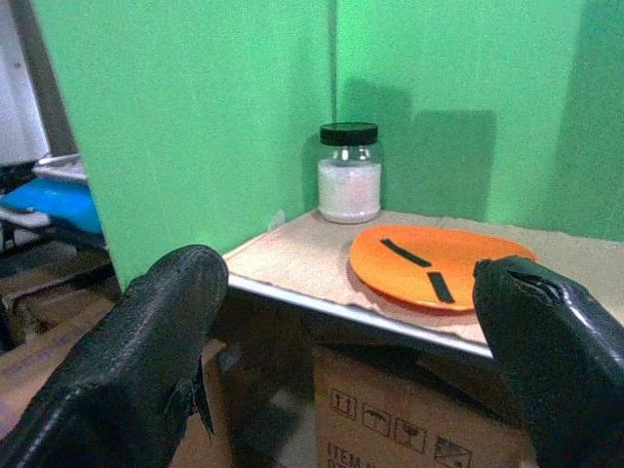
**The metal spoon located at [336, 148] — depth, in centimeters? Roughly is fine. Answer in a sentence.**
The camera can't see the metal spoon from here.

**Can you tell how far the point at [70, 272] is from the camera, in centimeters? Roughly is fine. Answer in a sentence.**
It's about 107 centimetres away.

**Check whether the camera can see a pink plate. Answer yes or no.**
No.

**Need depth of the orange plate located at [439, 266] from the camera. Report lengths in centimeters. Roughly is fine. Tell me briefly.**
Roughly 50 centimetres from the viewpoint.

